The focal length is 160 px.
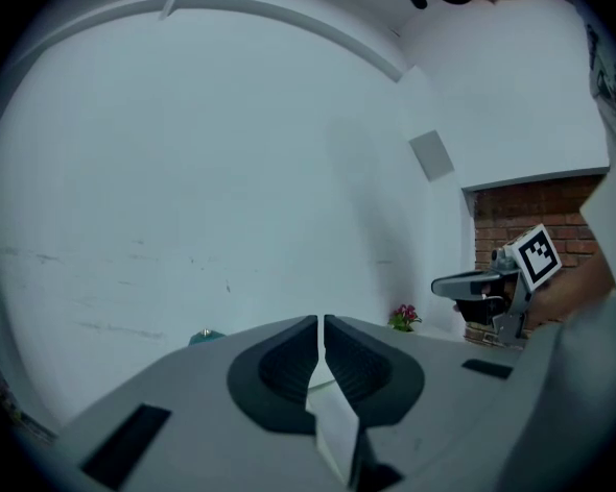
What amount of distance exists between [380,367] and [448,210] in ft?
2.759

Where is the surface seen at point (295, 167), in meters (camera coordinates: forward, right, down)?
(0.383, -0.033, -0.206)

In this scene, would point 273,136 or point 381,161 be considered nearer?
point 273,136

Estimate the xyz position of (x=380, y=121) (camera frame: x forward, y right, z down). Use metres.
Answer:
(0.518, 0.303, -0.531)

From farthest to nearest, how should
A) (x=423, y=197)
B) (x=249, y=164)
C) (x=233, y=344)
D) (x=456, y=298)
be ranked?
(x=423, y=197)
(x=249, y=164)
(x=456, y=298)
(x=233, y=344)

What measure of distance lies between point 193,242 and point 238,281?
5.09 inches

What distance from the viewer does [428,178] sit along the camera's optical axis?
0.652m

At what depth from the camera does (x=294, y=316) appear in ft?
1.265

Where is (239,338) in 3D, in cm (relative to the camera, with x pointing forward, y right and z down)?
(7.7, -3.8, 5.1)

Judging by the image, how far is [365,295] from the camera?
0.481m

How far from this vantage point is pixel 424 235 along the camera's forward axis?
0.631 m

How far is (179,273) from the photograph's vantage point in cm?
28.4

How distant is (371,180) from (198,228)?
52.2 cm

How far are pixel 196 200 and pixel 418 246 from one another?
31.41 inches

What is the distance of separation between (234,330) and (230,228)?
23.5cm

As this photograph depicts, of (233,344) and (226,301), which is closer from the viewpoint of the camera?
(233,344)

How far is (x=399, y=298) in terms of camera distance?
0.554 m

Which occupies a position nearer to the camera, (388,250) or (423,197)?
(388,250)

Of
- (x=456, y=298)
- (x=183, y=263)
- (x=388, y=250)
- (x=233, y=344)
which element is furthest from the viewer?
(x=388, y=250)

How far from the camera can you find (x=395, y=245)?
538mm

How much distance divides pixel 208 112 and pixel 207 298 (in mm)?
449

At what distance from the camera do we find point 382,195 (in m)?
0.512

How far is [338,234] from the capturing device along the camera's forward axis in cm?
43.7
